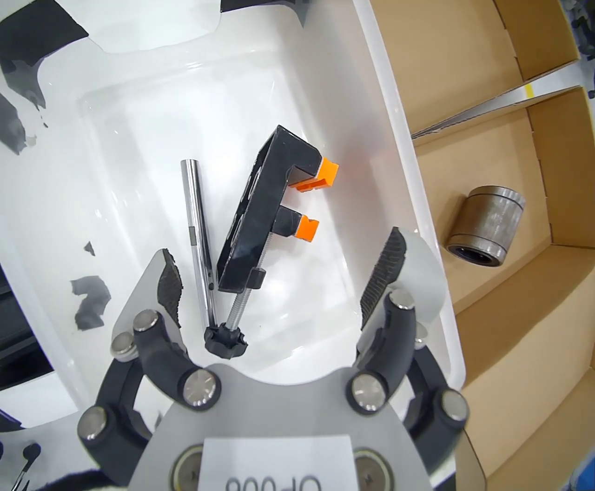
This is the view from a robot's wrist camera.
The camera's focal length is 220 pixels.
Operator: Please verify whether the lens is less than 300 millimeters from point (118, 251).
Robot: yep
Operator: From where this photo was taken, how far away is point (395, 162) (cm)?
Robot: 12.2
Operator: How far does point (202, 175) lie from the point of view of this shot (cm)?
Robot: 18.5
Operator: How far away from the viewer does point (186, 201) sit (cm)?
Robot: 17.7
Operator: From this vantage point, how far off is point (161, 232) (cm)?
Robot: 18.1
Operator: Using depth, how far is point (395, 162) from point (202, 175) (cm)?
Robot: 14.4
